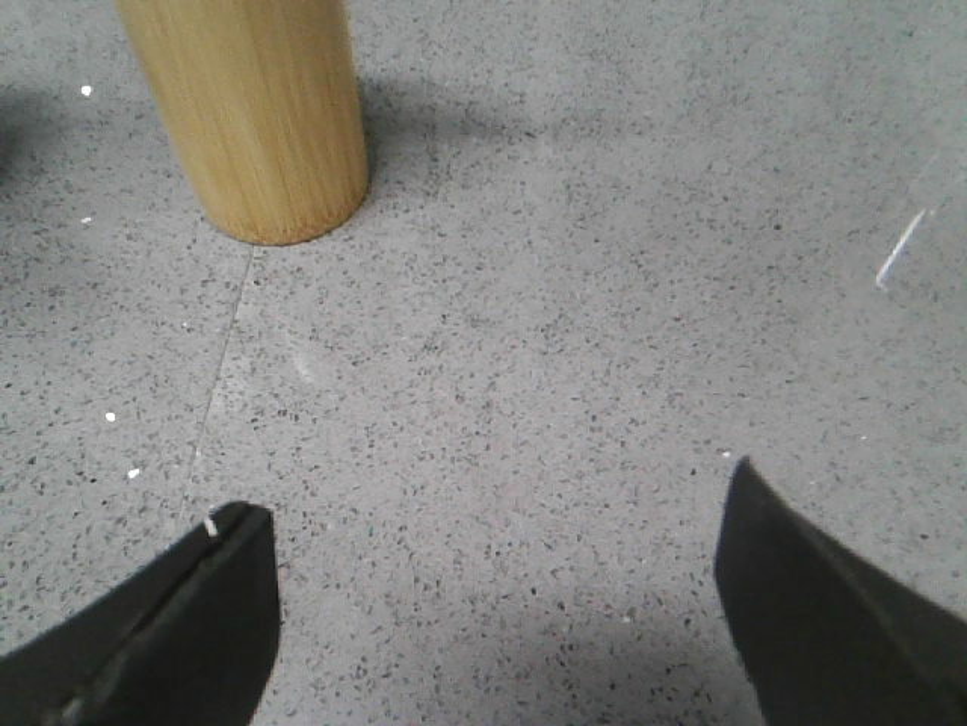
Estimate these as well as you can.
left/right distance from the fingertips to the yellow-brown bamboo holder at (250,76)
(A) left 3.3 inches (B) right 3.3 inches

(A)

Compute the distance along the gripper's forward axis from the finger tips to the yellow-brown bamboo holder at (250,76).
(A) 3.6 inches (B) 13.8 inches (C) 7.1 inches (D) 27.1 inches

(C)

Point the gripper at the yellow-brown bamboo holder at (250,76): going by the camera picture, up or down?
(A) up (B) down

(A)

